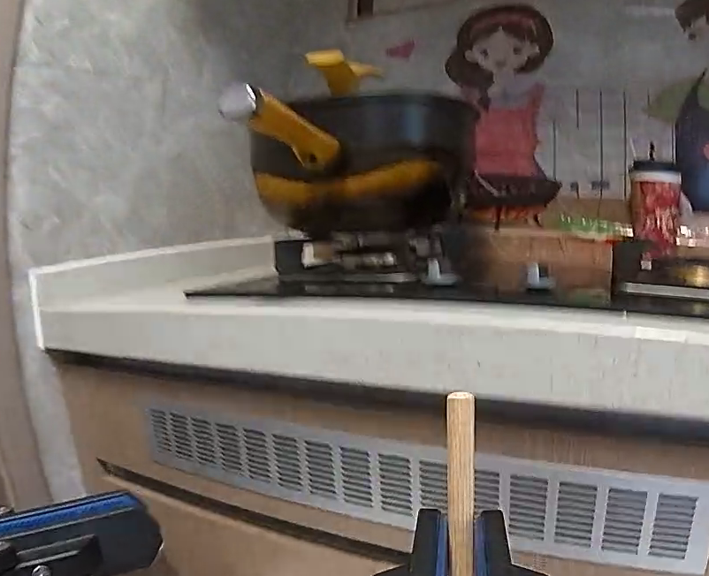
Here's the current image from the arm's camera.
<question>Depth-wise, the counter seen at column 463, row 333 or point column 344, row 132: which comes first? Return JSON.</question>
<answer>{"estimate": "counter seen at column 463, row 333"}</answer>
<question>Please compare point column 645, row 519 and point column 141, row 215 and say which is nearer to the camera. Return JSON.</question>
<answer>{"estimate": "point column 645, row 519"}</answer>
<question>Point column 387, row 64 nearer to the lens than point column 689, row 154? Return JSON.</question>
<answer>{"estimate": false}</answer>
